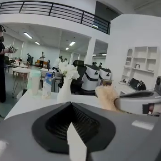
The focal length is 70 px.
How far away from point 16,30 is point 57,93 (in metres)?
5.552

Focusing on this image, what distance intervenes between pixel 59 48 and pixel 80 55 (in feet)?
6.604

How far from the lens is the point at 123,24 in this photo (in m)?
2.230

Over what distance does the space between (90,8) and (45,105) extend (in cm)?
457.9

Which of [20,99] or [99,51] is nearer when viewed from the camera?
[20,99]

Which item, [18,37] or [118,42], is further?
[18,37]

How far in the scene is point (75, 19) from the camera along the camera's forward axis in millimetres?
2534

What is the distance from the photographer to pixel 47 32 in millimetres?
3097

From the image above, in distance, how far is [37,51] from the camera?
488.6 centimetres

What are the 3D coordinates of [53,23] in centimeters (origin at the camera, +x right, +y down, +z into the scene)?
(-112.8, -247.4, 216.8)

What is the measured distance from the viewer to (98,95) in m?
0.165

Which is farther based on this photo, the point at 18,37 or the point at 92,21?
the point at 18,37

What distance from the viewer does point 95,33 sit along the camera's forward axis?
2912 millimetres

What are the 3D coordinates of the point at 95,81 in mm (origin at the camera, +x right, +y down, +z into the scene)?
(546, 46, 2489)

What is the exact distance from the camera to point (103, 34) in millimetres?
3069

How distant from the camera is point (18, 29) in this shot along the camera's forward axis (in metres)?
2.464

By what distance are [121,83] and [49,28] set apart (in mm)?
3936

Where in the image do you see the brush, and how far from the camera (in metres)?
[107, 96], 0.157 metres
